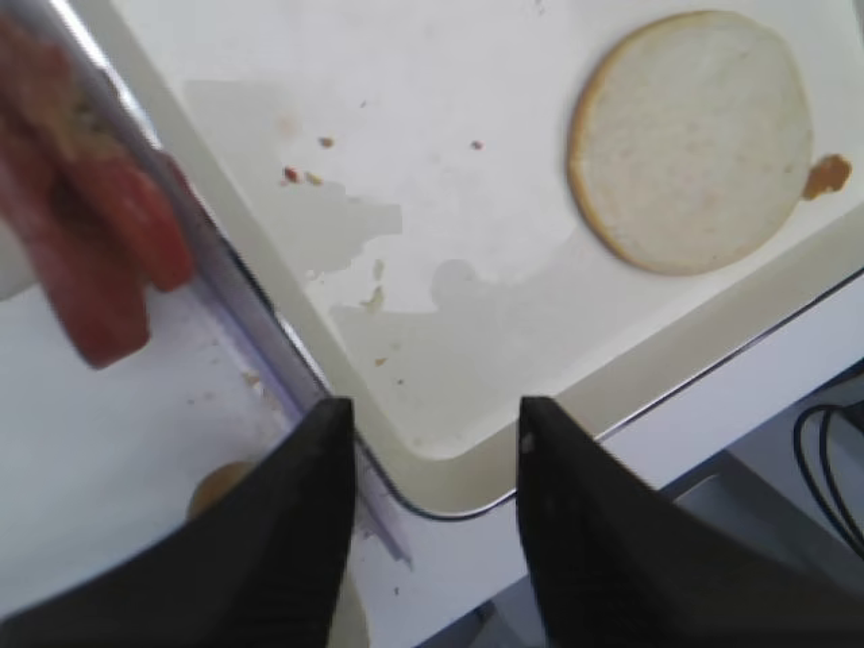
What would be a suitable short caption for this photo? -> Gripper above a food preparation area
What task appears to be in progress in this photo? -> A gripper appears to be handling food items, possibly to assemble a sandwich or burger.
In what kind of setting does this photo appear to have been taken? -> A food preparation area
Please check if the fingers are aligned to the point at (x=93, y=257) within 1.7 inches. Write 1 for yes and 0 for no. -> 0
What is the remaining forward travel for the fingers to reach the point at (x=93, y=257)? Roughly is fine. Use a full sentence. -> The along-axis distance from the fingertips to the point at (x=93, y=257) works out to 2 inches.
